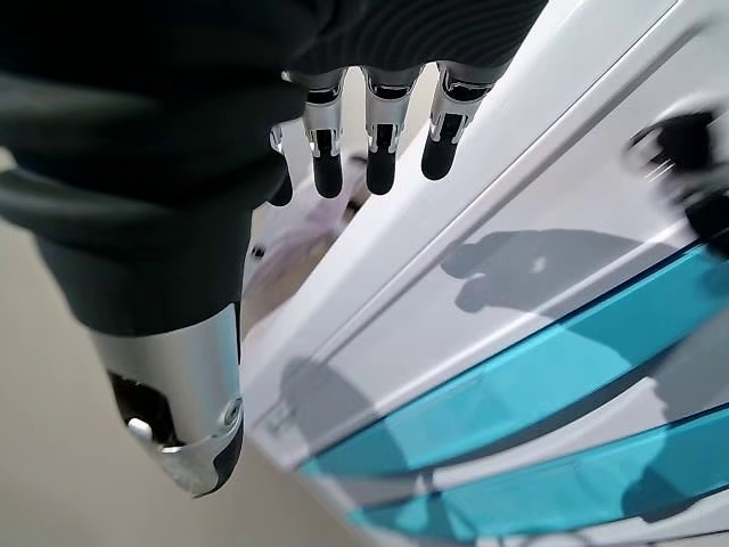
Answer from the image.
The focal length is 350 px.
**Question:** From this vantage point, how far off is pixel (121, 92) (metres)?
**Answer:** 0.040 meters.

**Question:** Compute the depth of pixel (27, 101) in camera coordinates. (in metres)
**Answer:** 0.039 meters.

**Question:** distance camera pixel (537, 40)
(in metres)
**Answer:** 0.157 meters.

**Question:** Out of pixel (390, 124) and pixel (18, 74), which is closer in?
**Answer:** Pixel (18, 74).

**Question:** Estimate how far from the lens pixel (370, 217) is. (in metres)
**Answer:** 0.239 meters.

